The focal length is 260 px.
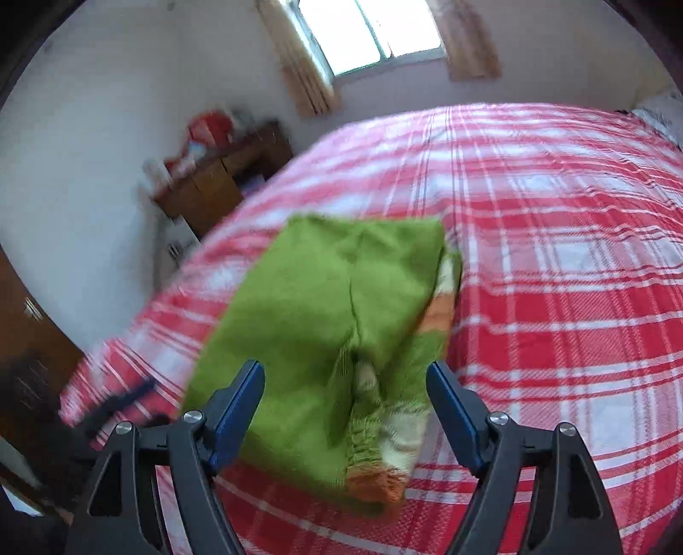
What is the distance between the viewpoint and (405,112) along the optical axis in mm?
1619

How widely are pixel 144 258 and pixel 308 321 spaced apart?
1.99 m

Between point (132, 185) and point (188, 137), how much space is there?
2.270ft

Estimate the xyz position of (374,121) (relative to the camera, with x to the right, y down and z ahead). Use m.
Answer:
(0.149, -0.846, 1.081)

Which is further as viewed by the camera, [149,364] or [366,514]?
[149,364]

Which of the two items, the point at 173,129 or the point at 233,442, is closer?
the point at 233,442

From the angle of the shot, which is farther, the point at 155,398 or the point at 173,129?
the point at 173,129

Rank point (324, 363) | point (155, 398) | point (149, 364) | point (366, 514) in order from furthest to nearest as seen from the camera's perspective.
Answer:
point (149, 364) → point (155, 398) → point (324, 363) → point (366, 514)

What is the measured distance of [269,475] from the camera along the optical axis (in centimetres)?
16.3

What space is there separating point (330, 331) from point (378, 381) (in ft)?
0.17

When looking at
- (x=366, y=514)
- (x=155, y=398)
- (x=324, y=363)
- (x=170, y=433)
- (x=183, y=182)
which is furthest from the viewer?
(x=183, y=182)

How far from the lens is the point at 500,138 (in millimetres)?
457

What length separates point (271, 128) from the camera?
1876 mm

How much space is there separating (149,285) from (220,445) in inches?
81.49

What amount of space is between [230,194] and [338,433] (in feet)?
6.03

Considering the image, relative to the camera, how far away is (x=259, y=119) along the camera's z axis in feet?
6.47

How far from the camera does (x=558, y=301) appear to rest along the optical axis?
170mm

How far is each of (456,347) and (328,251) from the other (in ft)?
0.54

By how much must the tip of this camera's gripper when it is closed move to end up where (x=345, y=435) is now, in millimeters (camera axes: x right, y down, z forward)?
(0, 50, 15)

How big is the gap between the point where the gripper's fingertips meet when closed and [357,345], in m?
0.04

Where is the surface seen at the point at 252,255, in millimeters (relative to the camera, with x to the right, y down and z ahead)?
(-158, -65, 428)

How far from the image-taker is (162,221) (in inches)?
64.52

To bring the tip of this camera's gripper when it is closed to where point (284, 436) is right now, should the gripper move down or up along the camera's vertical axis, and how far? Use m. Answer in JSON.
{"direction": "down", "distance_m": 0.059}

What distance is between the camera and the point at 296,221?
0.34 m

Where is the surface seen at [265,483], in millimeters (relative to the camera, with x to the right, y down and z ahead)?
(-62, 149, 159)

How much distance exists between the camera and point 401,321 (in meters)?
0.19

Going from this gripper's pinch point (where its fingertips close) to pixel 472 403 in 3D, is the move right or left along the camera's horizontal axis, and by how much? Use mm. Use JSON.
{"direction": "right", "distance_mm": 45}
